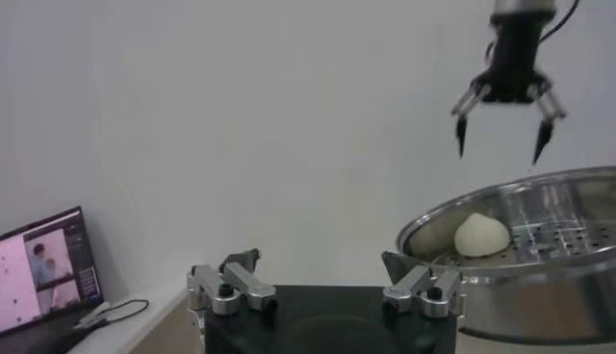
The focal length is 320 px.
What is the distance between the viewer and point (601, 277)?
9.69 inches

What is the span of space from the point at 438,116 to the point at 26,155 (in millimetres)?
986

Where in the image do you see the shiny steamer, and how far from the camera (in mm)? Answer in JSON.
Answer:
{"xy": [539, 290], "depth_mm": 259}

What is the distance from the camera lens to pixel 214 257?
2.494ft

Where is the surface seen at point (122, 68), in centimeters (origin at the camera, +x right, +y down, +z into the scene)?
(-43.8, -25.7, 73.6)

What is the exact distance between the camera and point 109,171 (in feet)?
2.50

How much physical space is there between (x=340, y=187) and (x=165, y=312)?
426mm

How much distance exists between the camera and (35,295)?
75.0 cm

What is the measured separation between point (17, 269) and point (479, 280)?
0.99 meters

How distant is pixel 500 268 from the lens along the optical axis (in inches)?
10.52

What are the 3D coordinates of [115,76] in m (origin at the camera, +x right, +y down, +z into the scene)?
(-0.456, -0.240, 0.739)

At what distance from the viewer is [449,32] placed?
0.65 metres

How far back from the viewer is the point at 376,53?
26.42 inches

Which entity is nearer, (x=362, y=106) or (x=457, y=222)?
(x=457, y=222)

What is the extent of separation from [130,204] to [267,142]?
0.37 meters

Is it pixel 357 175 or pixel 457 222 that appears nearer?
pixel 457 222

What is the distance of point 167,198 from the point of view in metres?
0.75

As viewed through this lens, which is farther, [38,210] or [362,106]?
[38,210]
